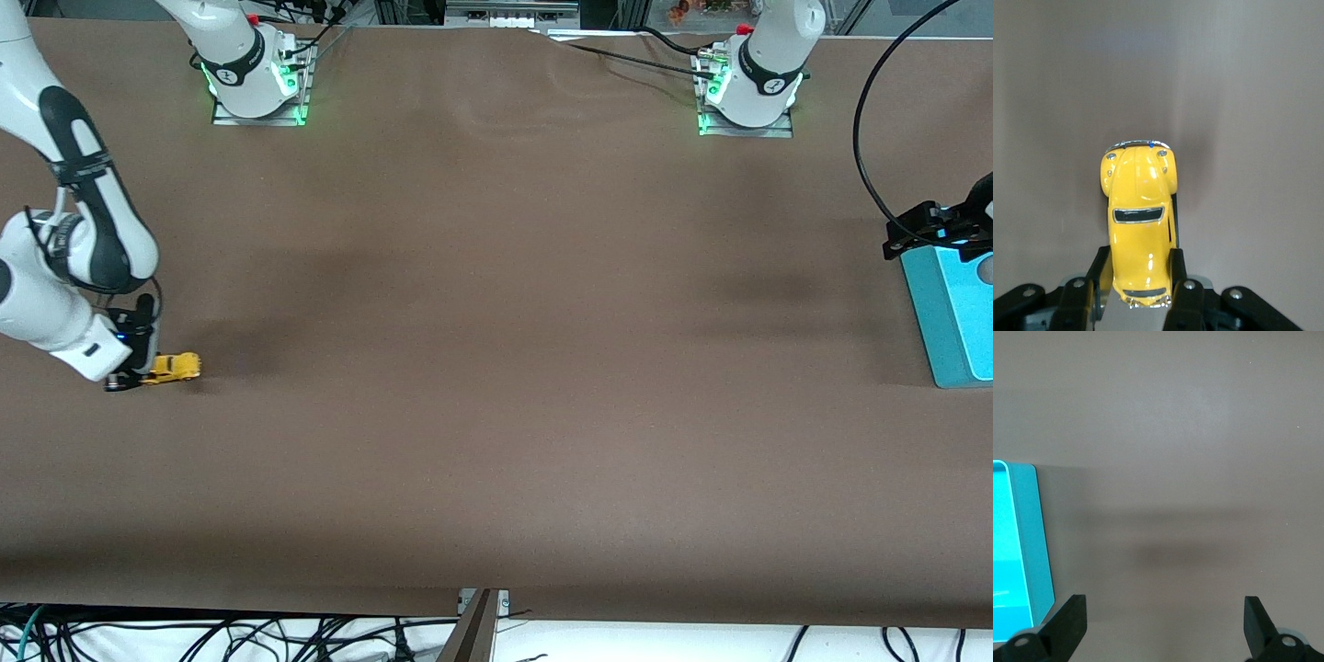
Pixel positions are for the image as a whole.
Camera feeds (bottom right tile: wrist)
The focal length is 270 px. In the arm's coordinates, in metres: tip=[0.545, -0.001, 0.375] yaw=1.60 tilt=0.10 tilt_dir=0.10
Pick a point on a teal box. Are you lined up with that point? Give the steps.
Teal box: pixel (1030, 545)
Where the gripper would land: (1176, 494)
Gap right in the picture ≈ -0.266 m
Gap up in the picture ≈ -0.076 m
Picture right, in the arm's axes = (cos(yaw), sin(yaw)) = (cos(1.60), sin(1.60)) = (-0.029, 1.000)
Picture up, in the arm's axes = (-sin(yaw), cos(yaw)) = (-1.000, -0.029)
Move = gap right × picture right + gap up × picture up = -0.266 × (-0.029, 1.000) + (-0.076) × (-1.000, -0.029) = (0.084, -0.264) m
Goal = tip + move = (0.545, -0.001) + (0.084, -0.264) = (0.629, -0.265) m
Length of the move = √(0.084² + (-0.264)²) = 0.277 m
Lined up (within 0.02 m)? 0.277 ≥ 0.02, so no
